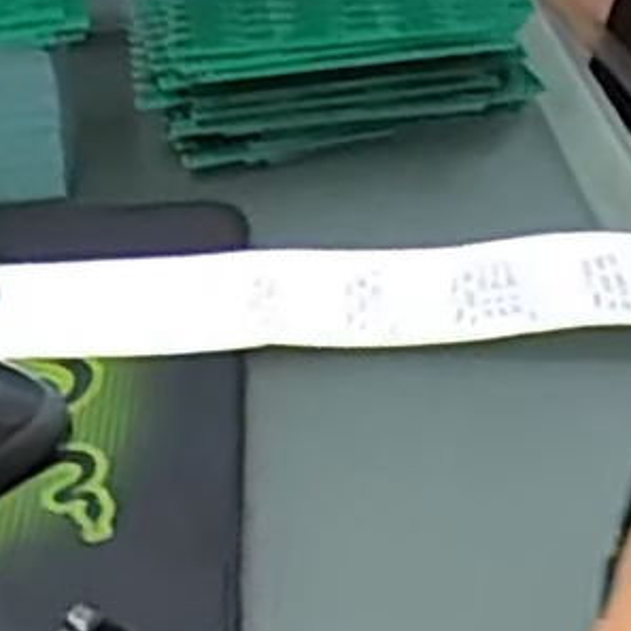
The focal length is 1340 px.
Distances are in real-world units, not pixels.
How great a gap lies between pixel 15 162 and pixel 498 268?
0.20 m

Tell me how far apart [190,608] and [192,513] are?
35 millimetres

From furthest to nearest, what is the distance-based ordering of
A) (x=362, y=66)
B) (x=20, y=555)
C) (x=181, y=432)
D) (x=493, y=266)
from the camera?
(x=362, y=66) → (x=493, y=266) → (x=181, y=432) → (x=20, y=555)

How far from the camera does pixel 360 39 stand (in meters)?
0.54

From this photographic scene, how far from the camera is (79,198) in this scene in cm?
53.9

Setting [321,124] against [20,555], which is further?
[321,124]

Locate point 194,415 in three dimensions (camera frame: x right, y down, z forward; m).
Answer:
(-0.038, 0.031, 0.420)

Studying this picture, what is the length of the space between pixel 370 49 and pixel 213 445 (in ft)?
0.66

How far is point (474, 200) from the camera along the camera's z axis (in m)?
0.57

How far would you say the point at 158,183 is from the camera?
54.6 centimetres

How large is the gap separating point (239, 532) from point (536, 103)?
0.28 meters

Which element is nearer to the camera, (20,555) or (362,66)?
(20,555)

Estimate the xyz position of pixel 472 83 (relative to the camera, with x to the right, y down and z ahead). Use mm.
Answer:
(65, -96, 554)

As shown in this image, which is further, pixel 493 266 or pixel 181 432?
pixel 493 266

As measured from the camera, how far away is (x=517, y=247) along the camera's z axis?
0.47 metres

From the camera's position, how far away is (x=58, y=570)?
1.229 ft

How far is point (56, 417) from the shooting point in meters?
0.41

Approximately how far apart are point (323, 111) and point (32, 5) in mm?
124

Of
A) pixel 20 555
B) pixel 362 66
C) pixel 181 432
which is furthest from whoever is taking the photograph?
pixel 362 66

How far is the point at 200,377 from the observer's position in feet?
1.44

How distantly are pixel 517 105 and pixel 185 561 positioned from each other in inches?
11.30

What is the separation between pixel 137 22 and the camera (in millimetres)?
599

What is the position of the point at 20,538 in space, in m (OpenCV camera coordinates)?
(-0.083, 0.063, 0.381)
